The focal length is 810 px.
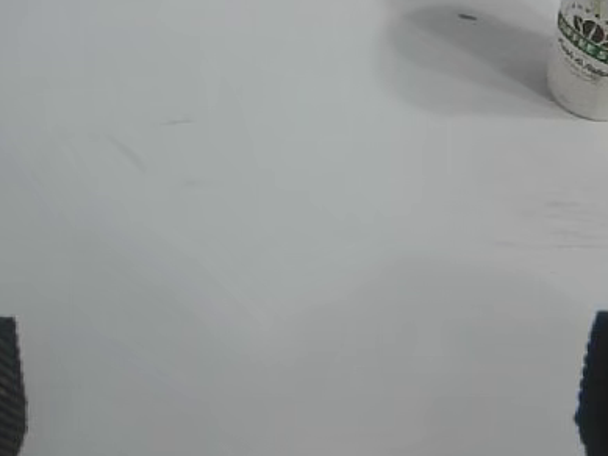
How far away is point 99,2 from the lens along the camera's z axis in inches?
20.38

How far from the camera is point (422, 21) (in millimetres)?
505

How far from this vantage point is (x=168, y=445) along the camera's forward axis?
0.370 meters

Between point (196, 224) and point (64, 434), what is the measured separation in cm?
12.2

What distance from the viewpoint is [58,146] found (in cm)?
45.8

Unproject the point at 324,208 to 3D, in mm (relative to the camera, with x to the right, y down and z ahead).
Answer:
(11, -11, 434)

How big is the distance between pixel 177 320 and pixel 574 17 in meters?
0.253

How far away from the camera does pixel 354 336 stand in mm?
396

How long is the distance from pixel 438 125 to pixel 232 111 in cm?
12.0

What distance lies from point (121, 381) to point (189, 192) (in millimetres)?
109

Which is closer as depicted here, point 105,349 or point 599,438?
point 599,438

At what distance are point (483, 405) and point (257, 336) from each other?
0.364ft

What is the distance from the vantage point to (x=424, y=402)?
0.378 metres

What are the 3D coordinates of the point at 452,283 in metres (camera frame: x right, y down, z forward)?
(0.075, 0.028, 0.409)

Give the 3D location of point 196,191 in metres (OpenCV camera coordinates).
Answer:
(-0.059, -0.020, 0.440)

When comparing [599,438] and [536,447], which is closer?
[599,438]

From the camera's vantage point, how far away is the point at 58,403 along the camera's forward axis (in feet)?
1.251

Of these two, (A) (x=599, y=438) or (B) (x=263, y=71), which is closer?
(A) (x=599, y=438)

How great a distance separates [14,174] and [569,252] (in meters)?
0.301

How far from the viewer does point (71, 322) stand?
1.319 ft

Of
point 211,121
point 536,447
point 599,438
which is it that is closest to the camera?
point 599,438

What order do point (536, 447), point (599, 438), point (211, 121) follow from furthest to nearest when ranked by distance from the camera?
1. point (211, 121)
2. point (536, 447)
3. point (599, 438)

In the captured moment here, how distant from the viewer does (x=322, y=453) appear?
367 mm
